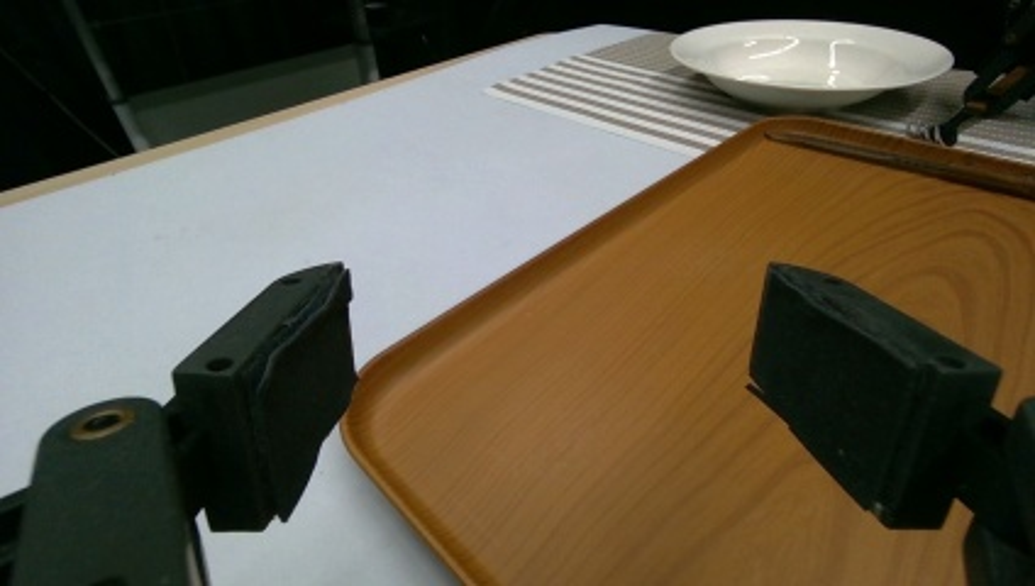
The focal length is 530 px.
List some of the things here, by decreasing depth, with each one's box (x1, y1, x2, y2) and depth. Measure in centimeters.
- white plate: [671, 20, 952, 110], 49.7 cm
- striped placemat: [488, 32, 1035, 164], 49.0 cm
- brown wooden tray: [342, 120, 1035, 586], 19.8 cm

